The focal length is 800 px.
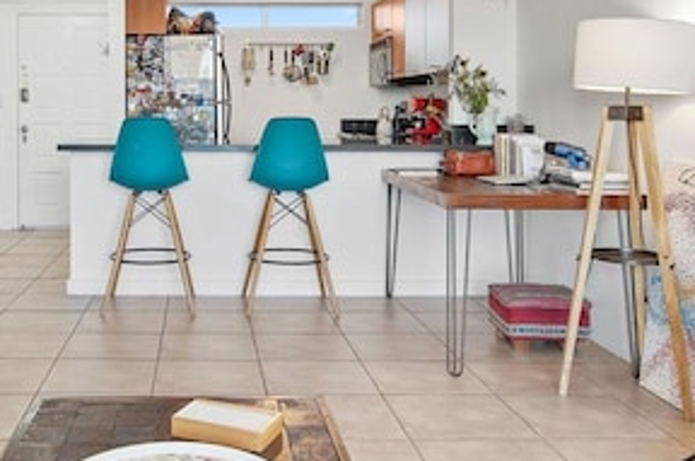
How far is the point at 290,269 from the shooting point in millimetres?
4975

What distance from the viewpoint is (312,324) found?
14.3ft

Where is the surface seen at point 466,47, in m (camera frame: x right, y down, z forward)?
(0.71, -1.13, 5.03)

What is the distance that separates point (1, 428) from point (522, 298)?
8.33 feet

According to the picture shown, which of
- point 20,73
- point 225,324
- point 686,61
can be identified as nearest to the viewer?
point 686,61

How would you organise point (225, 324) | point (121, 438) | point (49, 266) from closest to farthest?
point (121, 438), point (225, 324), point (49, 266)

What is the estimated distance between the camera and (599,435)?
10.2 feet

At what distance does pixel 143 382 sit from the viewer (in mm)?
3299

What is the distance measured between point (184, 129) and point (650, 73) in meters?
4.32

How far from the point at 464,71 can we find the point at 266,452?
3710mm

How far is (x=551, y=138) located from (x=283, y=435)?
3.30m

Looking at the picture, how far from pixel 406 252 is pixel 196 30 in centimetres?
282

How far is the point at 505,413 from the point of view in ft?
10.7

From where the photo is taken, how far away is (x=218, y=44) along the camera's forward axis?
656 centimetres

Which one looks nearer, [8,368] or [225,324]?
[8,368]

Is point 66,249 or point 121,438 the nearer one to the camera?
point 121,438

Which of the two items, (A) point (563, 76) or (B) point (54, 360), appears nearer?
(B) point (54, 360)

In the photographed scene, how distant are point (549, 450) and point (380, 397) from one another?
66cm

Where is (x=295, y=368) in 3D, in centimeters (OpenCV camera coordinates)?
(-24, 59, 362)

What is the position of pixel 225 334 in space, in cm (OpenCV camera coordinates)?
(-62, 52, 407)

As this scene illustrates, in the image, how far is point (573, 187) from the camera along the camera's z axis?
12.0 ft

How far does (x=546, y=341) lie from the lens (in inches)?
167

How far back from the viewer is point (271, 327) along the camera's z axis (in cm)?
426
